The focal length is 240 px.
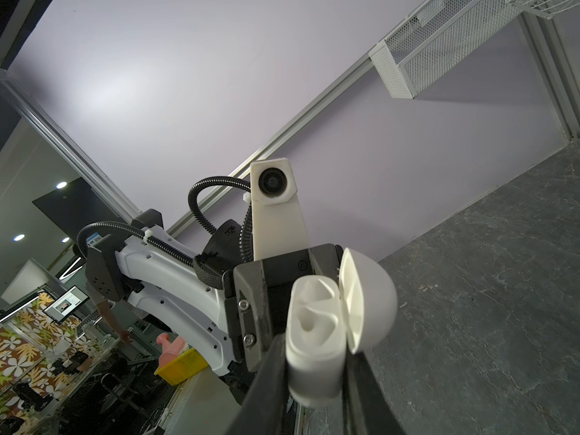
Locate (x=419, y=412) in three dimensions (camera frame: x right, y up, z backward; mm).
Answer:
(169, -236, -307)

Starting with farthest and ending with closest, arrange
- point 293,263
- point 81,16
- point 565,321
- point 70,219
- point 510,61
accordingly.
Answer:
point 70,219, point 81,16, point 510,61, point 565,321, point 293,263

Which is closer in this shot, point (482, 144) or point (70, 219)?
point (482, 144)

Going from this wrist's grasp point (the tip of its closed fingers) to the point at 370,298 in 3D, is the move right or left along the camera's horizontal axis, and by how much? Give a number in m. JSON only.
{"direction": "right", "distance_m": 0.018}

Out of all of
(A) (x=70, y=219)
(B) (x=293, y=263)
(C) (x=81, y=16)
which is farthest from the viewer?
(A) (x=70, y=219)

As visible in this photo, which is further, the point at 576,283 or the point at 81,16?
the point at 81,16

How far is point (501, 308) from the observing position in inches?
12.68

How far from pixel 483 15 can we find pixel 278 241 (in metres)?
0.451

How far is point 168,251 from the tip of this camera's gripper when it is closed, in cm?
31.8

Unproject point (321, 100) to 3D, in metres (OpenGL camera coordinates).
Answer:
(0.073, 0.248, -0.544)

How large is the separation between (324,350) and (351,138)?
55.3 centimetres

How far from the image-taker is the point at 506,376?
0.267 metres

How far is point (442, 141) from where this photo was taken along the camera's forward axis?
534 mm

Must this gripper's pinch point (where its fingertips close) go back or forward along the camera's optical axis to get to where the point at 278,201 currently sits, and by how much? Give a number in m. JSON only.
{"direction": "forward", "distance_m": 0.091}

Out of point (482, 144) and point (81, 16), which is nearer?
point (482, 144)

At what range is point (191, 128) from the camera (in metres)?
0.633

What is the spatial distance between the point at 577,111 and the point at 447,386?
595mm

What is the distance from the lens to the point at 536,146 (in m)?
0.499

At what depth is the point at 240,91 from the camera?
58.4cm

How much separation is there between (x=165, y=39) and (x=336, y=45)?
39.2 cm

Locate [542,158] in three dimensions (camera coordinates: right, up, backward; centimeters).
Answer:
(57.8, 12.6, -50.2)

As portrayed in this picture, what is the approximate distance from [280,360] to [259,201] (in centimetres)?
12.0

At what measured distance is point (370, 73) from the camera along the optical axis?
1.709 feet

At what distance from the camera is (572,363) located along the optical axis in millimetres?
234

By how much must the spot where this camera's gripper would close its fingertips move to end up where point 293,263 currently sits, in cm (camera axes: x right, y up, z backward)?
(-0.6, 1.7, -8.3)

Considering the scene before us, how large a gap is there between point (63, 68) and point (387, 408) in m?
0.906

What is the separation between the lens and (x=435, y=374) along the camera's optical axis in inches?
12.81
